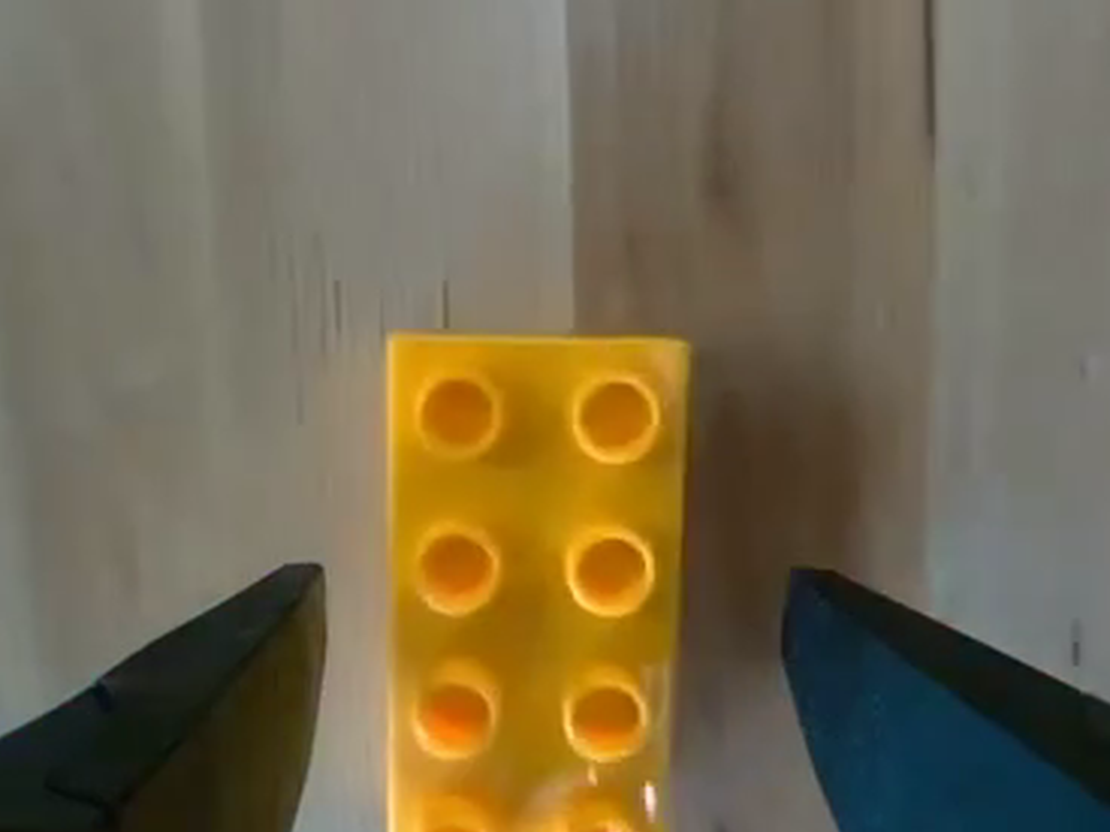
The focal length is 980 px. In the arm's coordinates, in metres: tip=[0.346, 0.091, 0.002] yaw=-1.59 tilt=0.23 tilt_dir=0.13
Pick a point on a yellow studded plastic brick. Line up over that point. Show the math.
Yellow studded plastic brick: at (532, 420)
Spot straight below the gripper: (573, 615)
Offset right in the picture: about -0.004 m
Offset up in the picture: about 0.023 m
Picture right, in the arm's axes = (cos(yaw), sin(yaw)) = (cos(-1.59), sin(-1.59)) = (-0.019, -1.000)
Picture up, in the arm's axes = (-sin(yaw), cos(yaw)) = (1.000, -0.019)
Move = offset right * picture right + offset up * picture up = -0.004 * (-0.019, -1.000) + 0.023 * (1.000, -0.019) = (0.023, 0.004) m
Target = tip + move = (0.346, 0.091) + (0.023, 0.004) = (0.369, 0.095) m
Length of the move = sqrt(0.023^2 + 0.004^2) = 0.023 m
Lined up to begin with (within 0.02 m)? 0.023 >= 0.02, so no
